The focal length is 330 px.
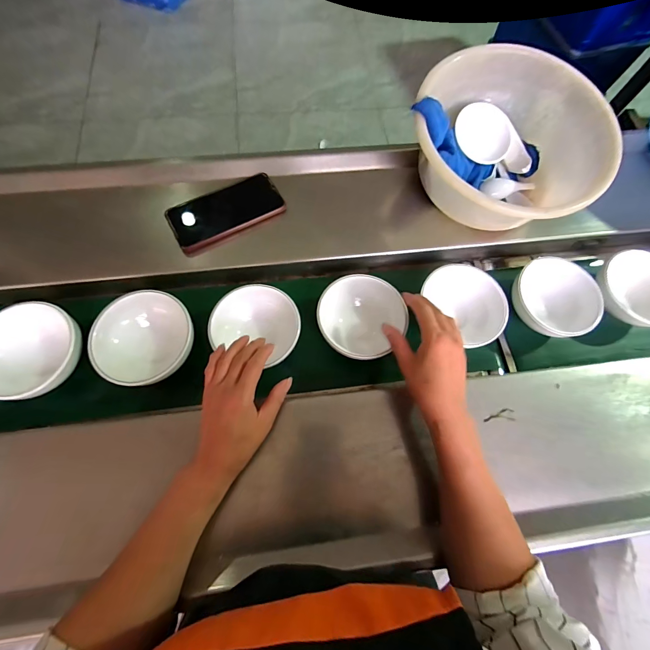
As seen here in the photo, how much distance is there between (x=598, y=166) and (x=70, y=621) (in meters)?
0.746

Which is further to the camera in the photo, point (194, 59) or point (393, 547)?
point (194, 59)

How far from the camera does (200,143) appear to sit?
1.811 metres

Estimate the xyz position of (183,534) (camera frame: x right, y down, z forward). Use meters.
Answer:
(-0.131, 0.194, 0.305)

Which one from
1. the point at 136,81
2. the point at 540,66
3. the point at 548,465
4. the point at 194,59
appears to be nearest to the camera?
the point at 548,465

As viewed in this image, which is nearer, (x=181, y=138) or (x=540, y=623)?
(x=540, y=623)

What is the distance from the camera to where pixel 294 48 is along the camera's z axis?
2.053m

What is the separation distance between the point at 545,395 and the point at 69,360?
1.942 feet

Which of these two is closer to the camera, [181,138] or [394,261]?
[394,261]

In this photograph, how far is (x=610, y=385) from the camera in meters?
0.429

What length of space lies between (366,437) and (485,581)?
16.7 cm

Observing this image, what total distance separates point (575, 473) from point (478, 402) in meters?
0.137

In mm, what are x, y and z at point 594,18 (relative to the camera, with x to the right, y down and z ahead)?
(985, -1120, 1203)

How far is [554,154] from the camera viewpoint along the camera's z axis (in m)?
0.499

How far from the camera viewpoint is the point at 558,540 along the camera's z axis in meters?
0.361

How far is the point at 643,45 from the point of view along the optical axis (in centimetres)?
139.6

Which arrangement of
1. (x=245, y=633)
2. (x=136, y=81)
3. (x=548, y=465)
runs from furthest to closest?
(x=136, y=81), (x=548, y=465), (x=245, y=633)

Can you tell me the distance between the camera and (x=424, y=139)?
0.417 metres

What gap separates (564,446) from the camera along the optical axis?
40.7 cm

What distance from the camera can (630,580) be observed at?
28.69 inches

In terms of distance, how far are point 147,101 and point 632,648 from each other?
272.2 cm

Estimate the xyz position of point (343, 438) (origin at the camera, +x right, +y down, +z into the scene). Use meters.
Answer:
(0.022, 0.138, 0.398)

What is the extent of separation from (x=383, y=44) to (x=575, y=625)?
2657 mm
